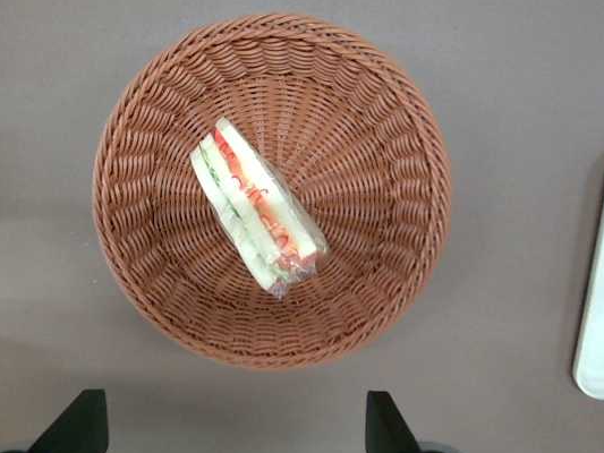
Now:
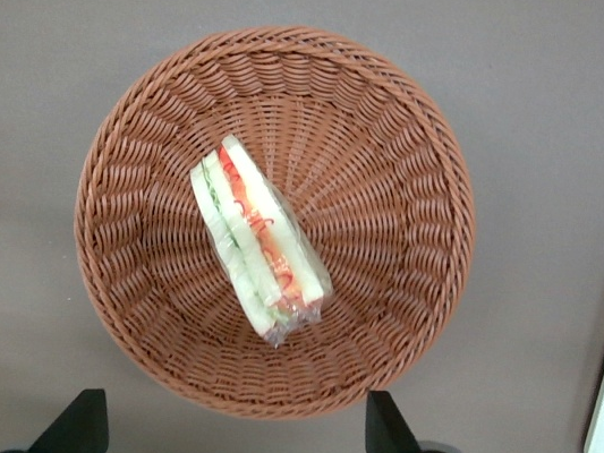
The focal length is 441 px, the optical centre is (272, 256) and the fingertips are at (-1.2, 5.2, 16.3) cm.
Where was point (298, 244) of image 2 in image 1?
[291, 208]
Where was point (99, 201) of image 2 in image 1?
[112, 189]
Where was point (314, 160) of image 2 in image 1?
[300, 132]
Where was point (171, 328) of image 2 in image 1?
[188, 298]
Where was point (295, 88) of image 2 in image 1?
[276, 68]
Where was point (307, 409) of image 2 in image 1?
[316, 356]
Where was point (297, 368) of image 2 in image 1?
[305, 322]
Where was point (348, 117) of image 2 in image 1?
[327, 89]
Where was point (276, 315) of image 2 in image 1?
[277, 271]
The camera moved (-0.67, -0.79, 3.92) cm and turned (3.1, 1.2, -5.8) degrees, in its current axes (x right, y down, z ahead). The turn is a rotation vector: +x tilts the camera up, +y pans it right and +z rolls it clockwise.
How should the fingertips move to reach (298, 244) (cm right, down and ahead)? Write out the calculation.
In image 1: (291, 208)
Lens distortion: small
With the camera's turn undone = (291, 208) rotated by (-3.1, -1.2, 5.8) degrees = (285, 234)
Disparity in x = 285 - 298 = -13 px
Pixels from centre = 285 - 272 = 13 px
Depth = (focal length × move right - pixels from centre × move ahead) / disparity = (441 × (-0.67) - 13 × 3.92) / (-13) = (-295.47 - 50.96) / (-13) = -346.43 / (-13) = 26.6 cm
Right of the camera = (x - centre x) × depth / focal length = (298 - 272) × 26.6 / 441 = 1.6 cm
Down from the camera = (y - centre y) × depth / focal length = (244 - 256) × 26.6 / 441 = -0.7 cm
From the fingertips = (right, down, depth) - fingertips = (1.6, -0.7, 26.6) - (-1.2, 5.2, 16.3) = (2.8, -5.9, 10.3) cm
Is that point where the fingertips would close? no
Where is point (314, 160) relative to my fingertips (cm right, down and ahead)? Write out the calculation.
In image 1: (300, 132)
Lens distortion: small, but the shift is too small to rely on once the turn is undone
Depth by eye ≈ 34.6 cm
Right of the camera = (x - centre x) × depth / focal length = (314 - 272) × 34.6 / 441 = 3.3 cm
Down from the camera = (y - centre y) × depth / focal length = (160 - 256) × 34.6 / 441 = -7.5 cm
From the fingertips = (right, down, depth) - fingertips = (3.3, -7.5, 34.6) - (-1.2, 5.2, 16.3) = (4.5, -12.7, 18.3) cm
Is that point where the fingertips would close? no
